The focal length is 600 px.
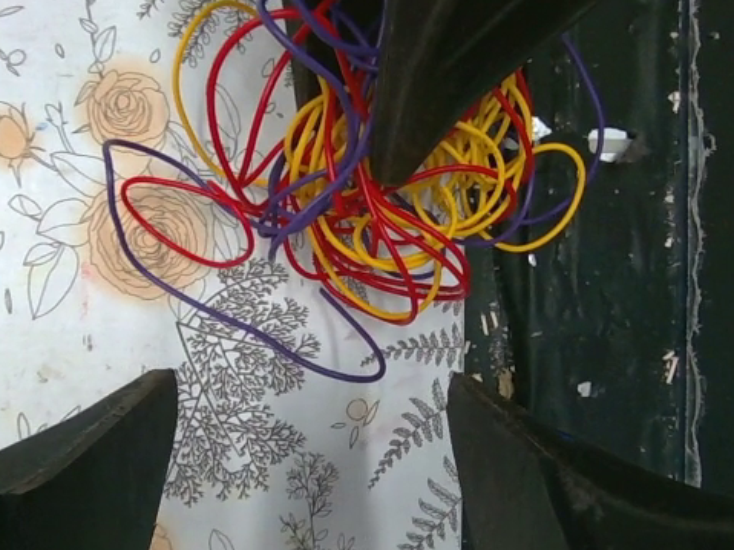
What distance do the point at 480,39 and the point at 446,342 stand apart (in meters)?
0.105

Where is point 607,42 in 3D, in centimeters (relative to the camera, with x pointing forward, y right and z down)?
(23.1, 8.7, -8.4)

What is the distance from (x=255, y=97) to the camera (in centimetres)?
20.1

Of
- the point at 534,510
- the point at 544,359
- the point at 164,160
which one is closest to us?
the point at 534,510

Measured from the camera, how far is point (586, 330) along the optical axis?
22.8 centimetres

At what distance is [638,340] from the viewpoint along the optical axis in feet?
0.758

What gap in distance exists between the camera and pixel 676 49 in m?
0.235

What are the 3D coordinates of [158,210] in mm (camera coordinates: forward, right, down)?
(193, -68, -21)

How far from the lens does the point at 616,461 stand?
0.306ft

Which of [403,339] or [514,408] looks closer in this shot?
[514,408]

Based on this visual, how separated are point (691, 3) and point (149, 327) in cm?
22.6

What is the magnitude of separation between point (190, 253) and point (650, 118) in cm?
17.4

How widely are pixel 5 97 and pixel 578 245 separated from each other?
7.95 inches

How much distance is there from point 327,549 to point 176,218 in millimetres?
124

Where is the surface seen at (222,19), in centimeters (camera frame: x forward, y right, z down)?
(19.9, -4.8, -8.4)

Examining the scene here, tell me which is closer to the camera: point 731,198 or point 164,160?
point 164,160

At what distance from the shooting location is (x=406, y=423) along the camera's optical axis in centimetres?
20.9

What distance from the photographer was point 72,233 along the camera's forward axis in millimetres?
187

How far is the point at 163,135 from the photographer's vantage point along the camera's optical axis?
0.194m

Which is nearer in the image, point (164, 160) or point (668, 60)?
point (164, 160)

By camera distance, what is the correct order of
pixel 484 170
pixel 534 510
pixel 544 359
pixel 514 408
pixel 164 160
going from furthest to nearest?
pixel 544 359
pixel 164 160
pixel 484 170
pixel 514 408
pixel 534 510

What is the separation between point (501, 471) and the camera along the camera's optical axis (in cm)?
10.9

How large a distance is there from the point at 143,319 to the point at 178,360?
0.70 inches
